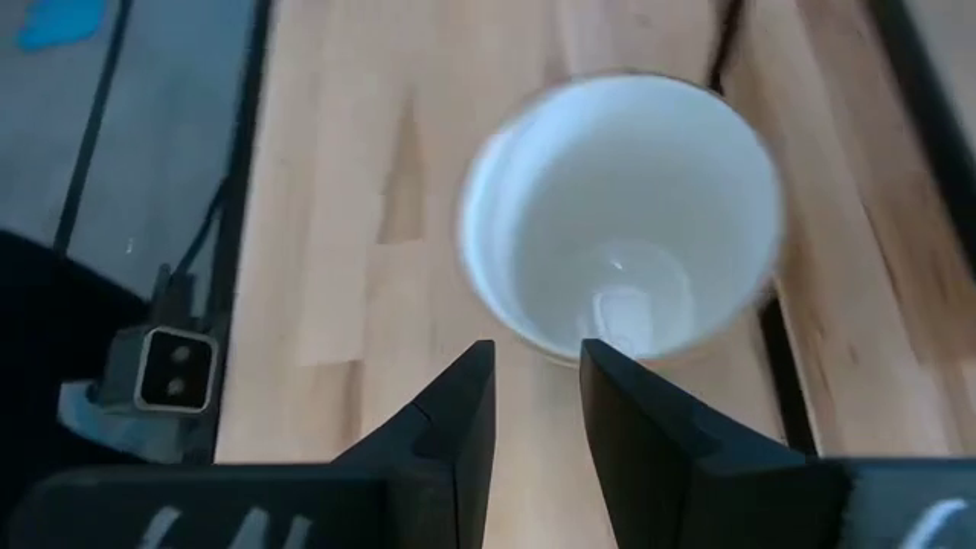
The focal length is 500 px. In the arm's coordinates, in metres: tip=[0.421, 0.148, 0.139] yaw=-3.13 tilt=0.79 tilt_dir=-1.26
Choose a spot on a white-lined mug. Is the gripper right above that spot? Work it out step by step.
White-lined mug: at (626, 264)
Where the gripper would land: (606, 422)
Offset right in the image ≈ 0.017 m
Offset up in the image ≈ 0.078 m
Image right, in the arm's axes = (cos(yaw), sin(yaw)) = (cos(-3.13), sin(-3.13)) = (-1.000, -0.012)
Image up, in the arm's axes = (-sin(yaw), cos(yaw)) = (0.012, -1.000)
Move = offset right × image right + offset up × image up = 0.017 × (-1.000, -0.012) + 0.078 × (0.012, -1.000) = (-0.016, -0.078) m
Target = tip + move = (0.421, 0.148) + (-0.016, -0.078) = (0.405, 0.070) m
Length of the move = √((-0.016)² + (-0.078)²) = 0.080 m
Lined up (within 0.02 m)? 0.080 ≥ 0.02, so no
